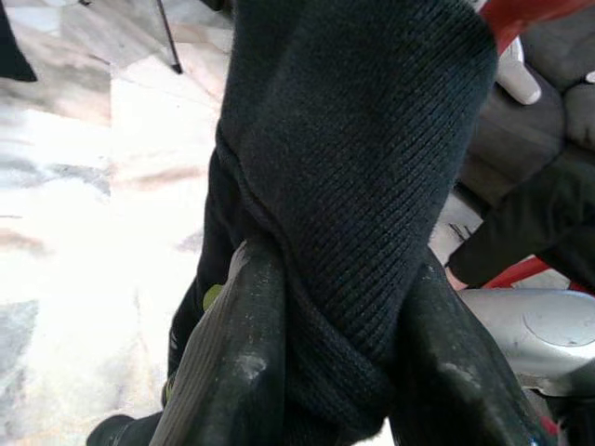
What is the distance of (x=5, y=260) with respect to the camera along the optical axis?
76.8cm

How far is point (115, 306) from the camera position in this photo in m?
0.796

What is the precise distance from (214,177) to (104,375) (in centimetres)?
76.5

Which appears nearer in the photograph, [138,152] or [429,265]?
[429,265]

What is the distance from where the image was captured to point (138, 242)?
2.931ft

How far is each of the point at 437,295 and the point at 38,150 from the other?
1.112 meters

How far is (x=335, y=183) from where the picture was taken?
0.065 metres

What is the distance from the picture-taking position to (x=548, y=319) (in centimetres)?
27.8

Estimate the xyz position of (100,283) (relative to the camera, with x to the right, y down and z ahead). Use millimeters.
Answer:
(-435, 135, 811)

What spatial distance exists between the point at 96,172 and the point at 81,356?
0.460m

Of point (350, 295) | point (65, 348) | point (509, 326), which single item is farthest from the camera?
point (65, 348)

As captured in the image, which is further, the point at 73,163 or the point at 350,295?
the point at 73,163

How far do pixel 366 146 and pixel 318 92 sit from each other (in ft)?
0.054

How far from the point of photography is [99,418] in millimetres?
676

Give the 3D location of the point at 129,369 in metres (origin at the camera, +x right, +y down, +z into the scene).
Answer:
(-0.340, 0.292, 0.740)

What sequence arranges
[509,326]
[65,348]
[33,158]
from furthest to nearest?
[33,158] → [65,348] → [509,326]

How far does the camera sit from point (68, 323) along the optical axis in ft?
2.445

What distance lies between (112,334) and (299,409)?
2.694ft

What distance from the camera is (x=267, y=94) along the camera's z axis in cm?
8.9

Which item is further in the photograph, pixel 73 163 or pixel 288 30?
pixel 73 163

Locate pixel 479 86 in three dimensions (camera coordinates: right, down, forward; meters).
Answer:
(0.029, -0.022, 0.062)

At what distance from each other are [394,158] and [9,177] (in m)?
1.062

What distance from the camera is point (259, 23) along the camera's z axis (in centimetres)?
9.2
